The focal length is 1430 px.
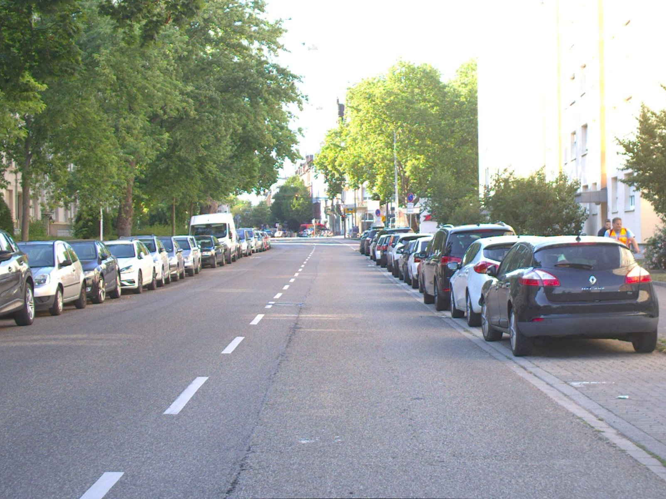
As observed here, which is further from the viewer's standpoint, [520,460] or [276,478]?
[520,460]

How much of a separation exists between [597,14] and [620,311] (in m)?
51.4

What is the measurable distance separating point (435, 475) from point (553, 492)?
35.5 inches

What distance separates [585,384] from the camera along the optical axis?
47.5 feet

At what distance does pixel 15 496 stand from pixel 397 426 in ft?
13.3

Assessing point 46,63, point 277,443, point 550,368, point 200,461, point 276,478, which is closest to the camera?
point 276,478

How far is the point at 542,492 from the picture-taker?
848 centimetres

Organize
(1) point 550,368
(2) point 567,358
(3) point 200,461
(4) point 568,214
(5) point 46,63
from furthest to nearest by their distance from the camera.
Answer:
(4) point 568,214, (5) point 46,63, (2) point 567,358, (1) point 550,368, (3) point 200,461

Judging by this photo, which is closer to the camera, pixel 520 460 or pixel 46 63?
pixel 520 460

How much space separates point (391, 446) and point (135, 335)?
10.9 meters

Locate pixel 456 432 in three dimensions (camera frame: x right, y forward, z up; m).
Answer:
(0.97, 11.17, -1.42)

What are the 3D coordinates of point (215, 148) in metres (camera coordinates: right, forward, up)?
(-6.31, 76.63, 5.40)

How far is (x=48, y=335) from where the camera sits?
20933 mm

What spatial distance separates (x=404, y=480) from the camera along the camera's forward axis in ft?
29.4

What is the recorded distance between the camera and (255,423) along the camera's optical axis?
11.6m

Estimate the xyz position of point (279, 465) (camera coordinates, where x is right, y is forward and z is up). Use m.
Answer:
(-0.36, 9.45, -1.42)

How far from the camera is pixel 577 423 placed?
454 inches

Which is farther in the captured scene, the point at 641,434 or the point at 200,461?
the point at 641,434

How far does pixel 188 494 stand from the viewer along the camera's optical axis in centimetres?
839

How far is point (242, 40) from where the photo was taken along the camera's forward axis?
70431 mm

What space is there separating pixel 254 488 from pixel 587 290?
357 inches

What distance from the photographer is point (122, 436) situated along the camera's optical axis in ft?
35.3

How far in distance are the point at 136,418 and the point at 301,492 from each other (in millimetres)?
3596
